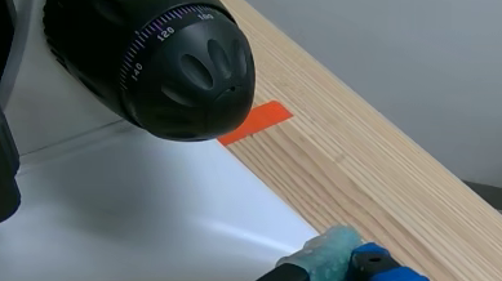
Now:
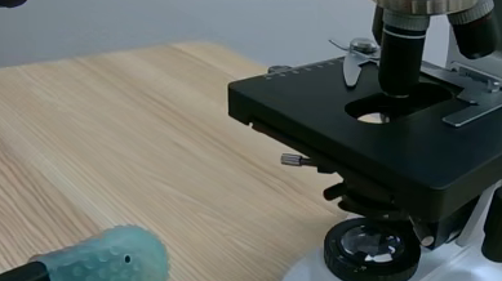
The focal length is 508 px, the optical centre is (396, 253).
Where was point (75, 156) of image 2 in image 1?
out of view
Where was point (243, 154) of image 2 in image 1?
out of view
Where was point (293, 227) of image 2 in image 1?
out of view
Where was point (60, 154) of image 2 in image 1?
out of view
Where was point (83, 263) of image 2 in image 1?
out of view
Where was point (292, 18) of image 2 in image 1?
out of view
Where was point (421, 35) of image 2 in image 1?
out of view
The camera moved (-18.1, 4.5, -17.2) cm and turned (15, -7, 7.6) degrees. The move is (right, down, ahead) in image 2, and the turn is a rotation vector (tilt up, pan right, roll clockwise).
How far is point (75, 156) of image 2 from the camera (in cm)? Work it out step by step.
In image 1: out of view, so can't triangulate
Depth ~ 52.8 cm
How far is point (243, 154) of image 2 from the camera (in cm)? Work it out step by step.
In image 1: out of view, so can't triangulate
Depth ~ 58.3 cm
